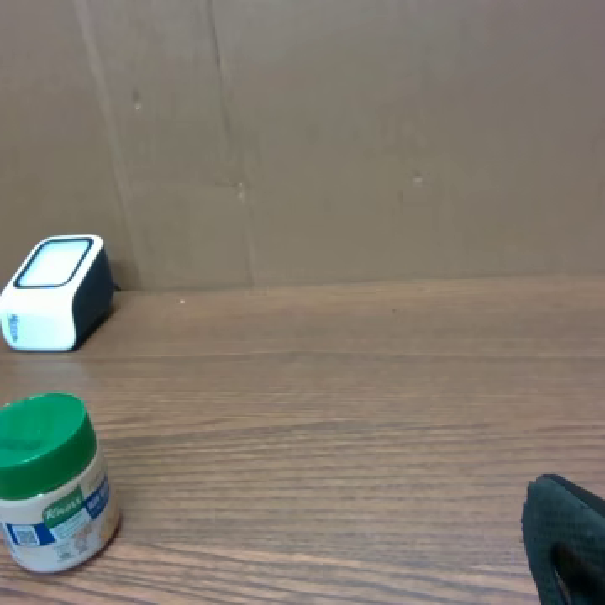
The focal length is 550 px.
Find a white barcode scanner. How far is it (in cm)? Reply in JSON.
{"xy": [54, 305], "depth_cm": 55.5}
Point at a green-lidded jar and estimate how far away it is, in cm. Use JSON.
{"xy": [31, 447], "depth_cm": 29.0}
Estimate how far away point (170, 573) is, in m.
0.305
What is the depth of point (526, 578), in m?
0.273
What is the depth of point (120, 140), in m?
0.627
